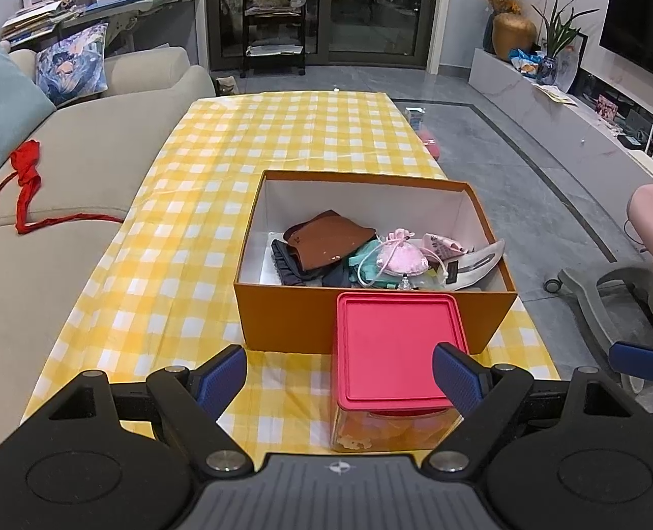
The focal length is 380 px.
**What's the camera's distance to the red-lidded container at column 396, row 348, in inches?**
12.2

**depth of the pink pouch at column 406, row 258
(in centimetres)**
44.9

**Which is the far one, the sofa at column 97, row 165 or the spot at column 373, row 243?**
sofa at column 97, row 165

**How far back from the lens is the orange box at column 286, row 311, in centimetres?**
37.2

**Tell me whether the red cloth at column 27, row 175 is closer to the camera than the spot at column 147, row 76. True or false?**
true

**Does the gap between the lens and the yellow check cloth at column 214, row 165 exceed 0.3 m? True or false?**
true

